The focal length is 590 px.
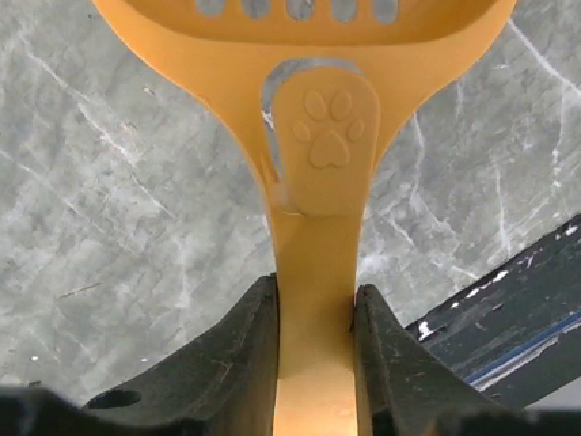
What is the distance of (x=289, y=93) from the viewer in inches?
4.54

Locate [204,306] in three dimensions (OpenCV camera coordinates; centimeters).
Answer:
(-3.6, 3.7, 25.2)

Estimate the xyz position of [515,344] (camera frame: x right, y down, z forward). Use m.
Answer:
(0.119, 0.067, 0.299)

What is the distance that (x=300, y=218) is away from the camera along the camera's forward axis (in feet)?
0.41

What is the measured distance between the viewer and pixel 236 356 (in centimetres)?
9.5

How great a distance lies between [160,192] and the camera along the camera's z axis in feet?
0.69

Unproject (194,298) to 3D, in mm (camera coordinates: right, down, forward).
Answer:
(-39, 33, 248)

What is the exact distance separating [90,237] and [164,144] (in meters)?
0.05

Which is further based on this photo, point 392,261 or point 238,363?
point 392,261

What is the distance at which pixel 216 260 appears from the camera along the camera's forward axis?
236 mm

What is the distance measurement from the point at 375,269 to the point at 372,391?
172 mm

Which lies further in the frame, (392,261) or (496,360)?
(496,360)

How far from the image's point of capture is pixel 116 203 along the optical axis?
8.36 inches

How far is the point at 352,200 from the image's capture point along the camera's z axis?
4.86 inches

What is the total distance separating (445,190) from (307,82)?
0.13 metres

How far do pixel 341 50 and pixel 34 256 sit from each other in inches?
6.06

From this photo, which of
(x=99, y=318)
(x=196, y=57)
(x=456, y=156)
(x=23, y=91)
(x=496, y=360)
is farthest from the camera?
(x=496, y=360)

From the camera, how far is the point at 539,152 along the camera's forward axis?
0.22 metres

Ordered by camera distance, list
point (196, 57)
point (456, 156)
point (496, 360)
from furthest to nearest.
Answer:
point (496, 360)
point (456, 156)
point (196, 57)

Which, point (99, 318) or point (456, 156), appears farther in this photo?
point (99, 318)

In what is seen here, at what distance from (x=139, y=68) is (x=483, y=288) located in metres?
0.18

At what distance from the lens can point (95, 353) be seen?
0.26m

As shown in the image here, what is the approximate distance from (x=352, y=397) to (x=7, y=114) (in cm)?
13.3
